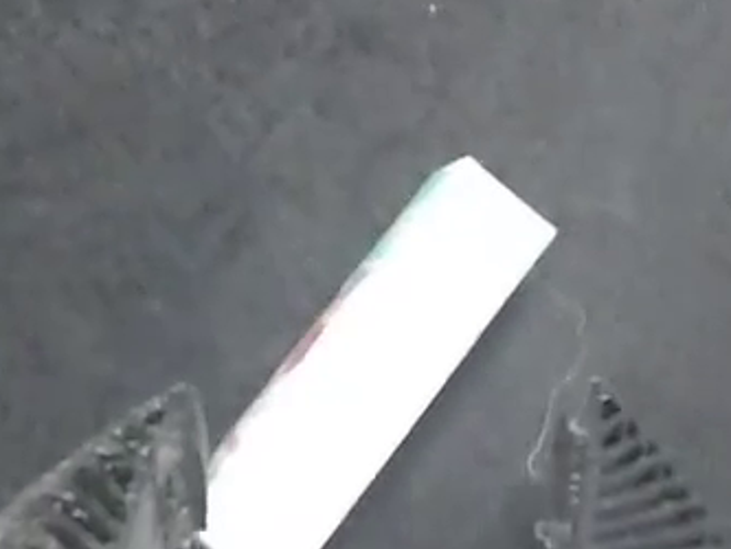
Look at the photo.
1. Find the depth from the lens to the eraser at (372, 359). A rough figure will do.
15cm
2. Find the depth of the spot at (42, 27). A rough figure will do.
15cm
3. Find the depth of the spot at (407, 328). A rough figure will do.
15cm
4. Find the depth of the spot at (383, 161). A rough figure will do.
16cm
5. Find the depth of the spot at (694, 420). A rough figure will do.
17cm
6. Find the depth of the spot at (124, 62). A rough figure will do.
15cm
